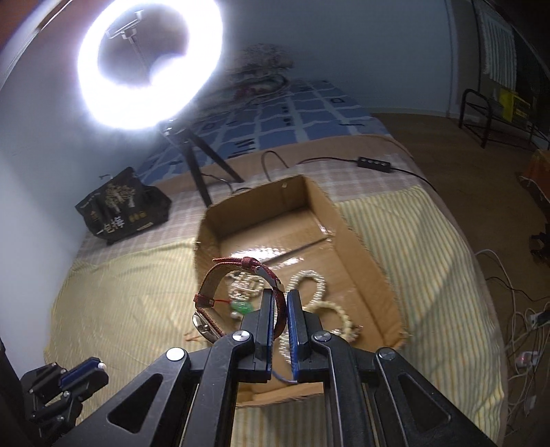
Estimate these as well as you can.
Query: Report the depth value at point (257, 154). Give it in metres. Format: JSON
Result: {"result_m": 0.507}
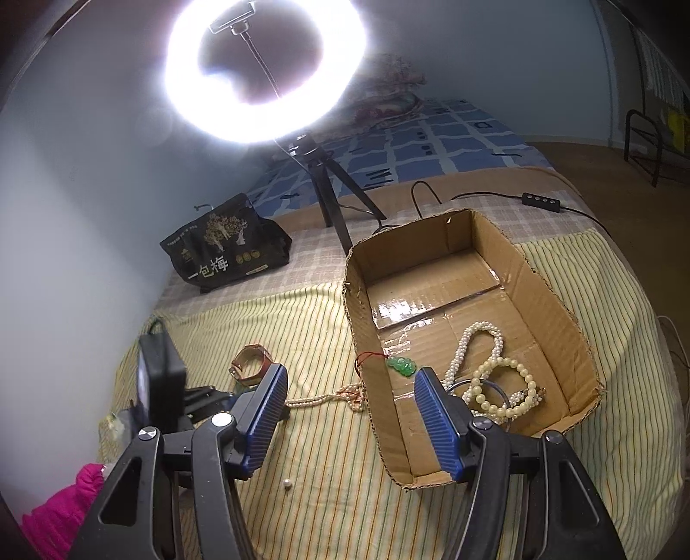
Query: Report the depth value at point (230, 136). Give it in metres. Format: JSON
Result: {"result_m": 0.299}
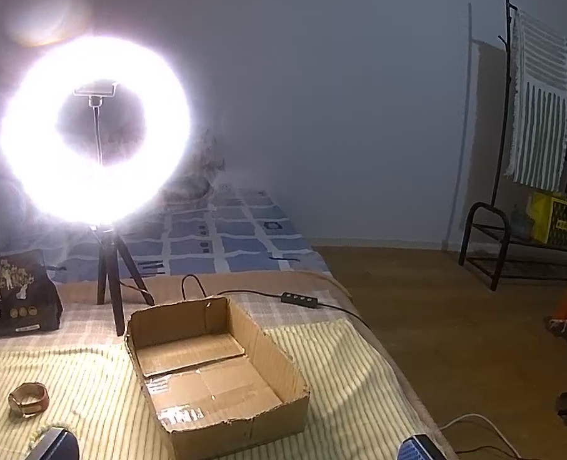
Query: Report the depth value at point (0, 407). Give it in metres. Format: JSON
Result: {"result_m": 0.380}
